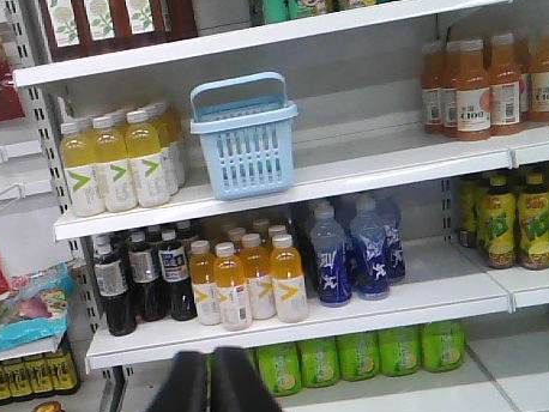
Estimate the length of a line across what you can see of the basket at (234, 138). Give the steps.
Actual span ≈ 16.1 cm
Edge pixels: (202, 145), (290, 128)
Span in pixels = √((290 − 202)² + (145 − 128)²) = 90 px
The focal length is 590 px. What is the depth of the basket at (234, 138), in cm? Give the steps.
Depth = focal length × actual span ÷ span in pixels = 590 × 16.1 ÷ 90 = 105.5 cm
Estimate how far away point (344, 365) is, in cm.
144.0
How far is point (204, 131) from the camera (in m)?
1.048
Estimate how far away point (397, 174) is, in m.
1.115
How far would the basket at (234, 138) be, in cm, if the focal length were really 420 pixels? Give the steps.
Depth = focal length × actual span ÷ span in pixels = 420 × 16.1 ÷ 90 = 75.1 cm
